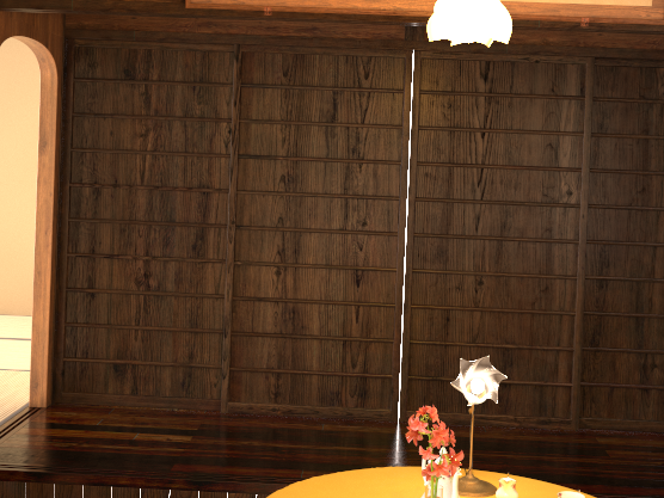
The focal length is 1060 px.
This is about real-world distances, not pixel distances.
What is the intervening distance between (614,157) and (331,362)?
6.19ft

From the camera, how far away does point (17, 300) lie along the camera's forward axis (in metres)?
8.79

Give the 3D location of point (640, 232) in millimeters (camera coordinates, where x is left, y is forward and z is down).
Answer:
(-1663, 5696, -91)

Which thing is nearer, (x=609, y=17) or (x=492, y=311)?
(x=609, y=17)

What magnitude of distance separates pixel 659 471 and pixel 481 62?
2.24 meters

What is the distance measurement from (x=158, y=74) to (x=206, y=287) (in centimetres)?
119

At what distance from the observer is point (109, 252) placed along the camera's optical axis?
5.83 meters

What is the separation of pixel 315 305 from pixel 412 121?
3.68 ft

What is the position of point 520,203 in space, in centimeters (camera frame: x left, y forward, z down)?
(-101, 565, -24)

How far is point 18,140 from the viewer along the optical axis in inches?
342

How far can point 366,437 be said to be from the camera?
5.44 metres

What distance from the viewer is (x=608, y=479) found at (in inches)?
193

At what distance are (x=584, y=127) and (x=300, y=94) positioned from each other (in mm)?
1529

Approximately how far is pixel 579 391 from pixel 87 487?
261 cm

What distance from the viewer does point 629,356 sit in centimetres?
576

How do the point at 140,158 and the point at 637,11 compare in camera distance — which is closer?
the point at 637,11

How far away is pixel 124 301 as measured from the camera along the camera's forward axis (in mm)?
5857

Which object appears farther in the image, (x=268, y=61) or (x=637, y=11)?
(x=268, y=61)

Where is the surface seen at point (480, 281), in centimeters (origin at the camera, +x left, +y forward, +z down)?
(-80, 571, 17)

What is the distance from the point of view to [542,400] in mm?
5756

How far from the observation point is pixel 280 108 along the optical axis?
5.68 m
